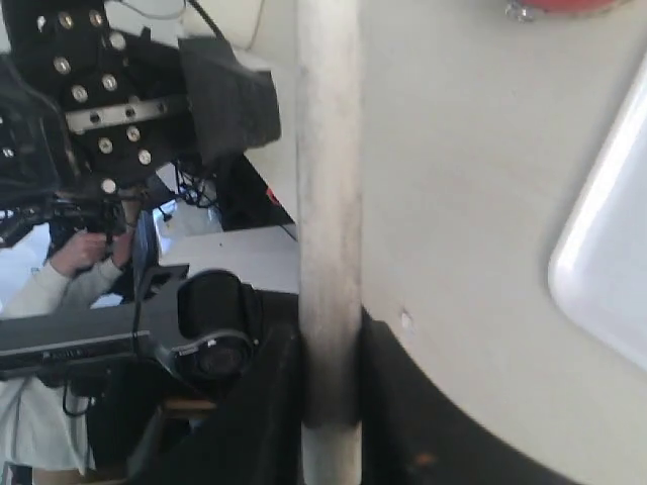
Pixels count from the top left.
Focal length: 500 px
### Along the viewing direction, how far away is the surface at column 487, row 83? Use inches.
16.8 inches, roughly.

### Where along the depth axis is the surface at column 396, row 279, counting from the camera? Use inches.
Around 19.3 inches.

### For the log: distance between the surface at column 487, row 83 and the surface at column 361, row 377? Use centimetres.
About 37.9 centimetres apart.

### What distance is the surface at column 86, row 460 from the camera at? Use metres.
Approximately 1.393 metres.

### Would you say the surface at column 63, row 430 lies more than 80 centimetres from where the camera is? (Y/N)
Y

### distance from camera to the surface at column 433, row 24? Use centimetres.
I'd say 51.1 centimetres.

